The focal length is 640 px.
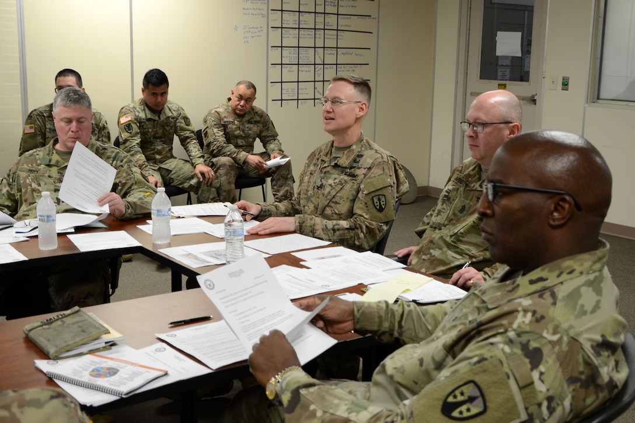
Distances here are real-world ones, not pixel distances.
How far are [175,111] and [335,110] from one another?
9.21ft

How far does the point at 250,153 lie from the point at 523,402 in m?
5.14

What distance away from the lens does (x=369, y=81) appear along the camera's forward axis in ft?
23.8

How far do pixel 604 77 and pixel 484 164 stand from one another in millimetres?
4027

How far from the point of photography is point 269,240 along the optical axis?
9.21ft

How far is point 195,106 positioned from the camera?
6.05 m

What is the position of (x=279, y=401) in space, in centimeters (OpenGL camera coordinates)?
(-8, -43, -143)

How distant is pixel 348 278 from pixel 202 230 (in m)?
0.96

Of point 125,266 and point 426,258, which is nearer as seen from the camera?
point 426,258

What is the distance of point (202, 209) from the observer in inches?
134

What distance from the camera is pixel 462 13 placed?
7332 millimetres

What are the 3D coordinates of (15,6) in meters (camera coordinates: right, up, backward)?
(-2.38, 1.62, -5.04)

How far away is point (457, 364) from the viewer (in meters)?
1.18

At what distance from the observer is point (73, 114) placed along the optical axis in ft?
10.5

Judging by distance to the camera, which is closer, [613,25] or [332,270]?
[332,270]

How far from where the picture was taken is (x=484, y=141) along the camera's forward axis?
8.89 feet

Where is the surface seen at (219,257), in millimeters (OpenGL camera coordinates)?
(-387, -182, -2521)

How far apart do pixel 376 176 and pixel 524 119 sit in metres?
4.39

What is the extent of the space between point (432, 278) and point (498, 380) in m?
1.19

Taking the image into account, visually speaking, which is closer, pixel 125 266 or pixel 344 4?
pixel 125 266

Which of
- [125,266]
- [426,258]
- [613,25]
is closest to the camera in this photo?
[426,258]

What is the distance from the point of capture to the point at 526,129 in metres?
6.89

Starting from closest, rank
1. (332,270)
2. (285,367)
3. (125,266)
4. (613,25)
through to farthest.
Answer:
(285,367)
(332,270)
(125,266)
(613,25)
